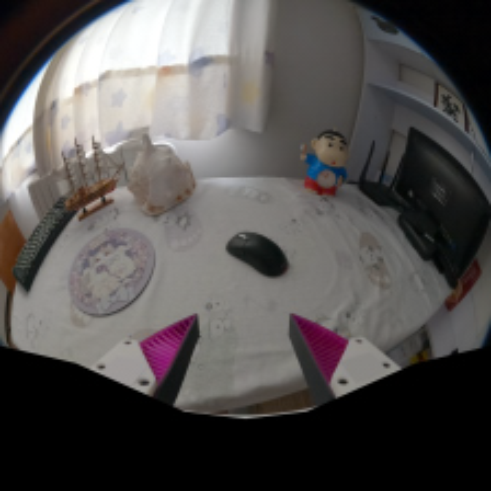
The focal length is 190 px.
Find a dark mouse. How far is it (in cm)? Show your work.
Pixel: (257, 250)
Edges: (235, 236), (284, 268)
Span in pixels = √((284 − 235)² + (268 − 236)²) = 59 px
Real span ≈ 11.5 cm
Depth = focal length × real span / span in pixels = 190 × 11.5 / 59 = 37.0 cm
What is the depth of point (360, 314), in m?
0.305
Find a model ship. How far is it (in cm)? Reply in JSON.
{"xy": [88, 185], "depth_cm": 37.6}
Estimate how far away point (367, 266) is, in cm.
39.3
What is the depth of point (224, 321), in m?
0.282
